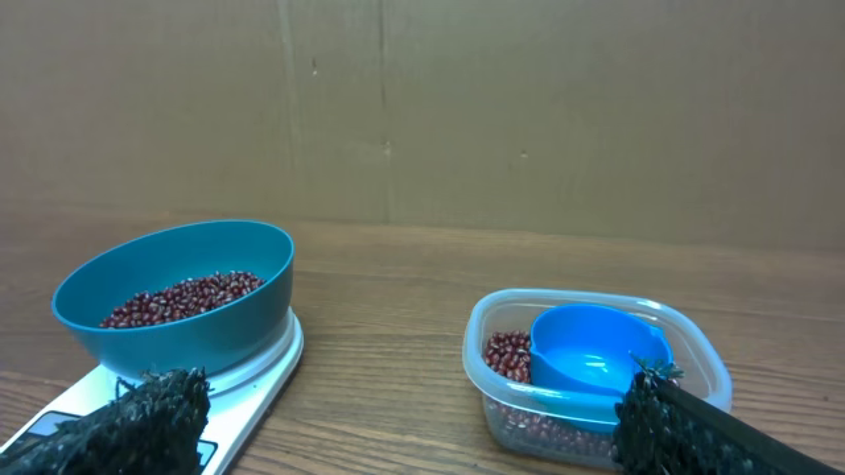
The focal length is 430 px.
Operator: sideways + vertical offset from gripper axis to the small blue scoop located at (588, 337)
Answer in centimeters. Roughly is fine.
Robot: Aligning the claw with the small blue scoop located at (588, 337) in the gripper's frame takes 12 cm to the right and 13 cm down.
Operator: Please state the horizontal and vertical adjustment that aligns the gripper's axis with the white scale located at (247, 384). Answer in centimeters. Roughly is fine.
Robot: The sideways and vertical offset from the gripper's axis to the white scale located at (247, 384) is 13 cm to the left and 16 cm down.
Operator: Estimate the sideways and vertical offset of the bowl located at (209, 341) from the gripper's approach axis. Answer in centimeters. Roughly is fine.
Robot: To center the bowl located at (209, 341) on the tool axis, the gripper moves 14 cm to the left and 11 cm down.
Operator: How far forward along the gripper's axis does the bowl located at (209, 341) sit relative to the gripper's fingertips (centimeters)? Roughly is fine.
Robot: The forward offset of the bowl located at (209, 341) from the gripper's fingertips along the gripper's axis is 15 cm.
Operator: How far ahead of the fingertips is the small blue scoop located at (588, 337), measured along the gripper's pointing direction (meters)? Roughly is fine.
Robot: Only counting the approach direction, the small blue scoop located at (588, 337) is forward of the fingertip plane by 0.18 m.
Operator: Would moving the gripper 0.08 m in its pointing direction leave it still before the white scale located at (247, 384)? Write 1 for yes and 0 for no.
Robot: 1
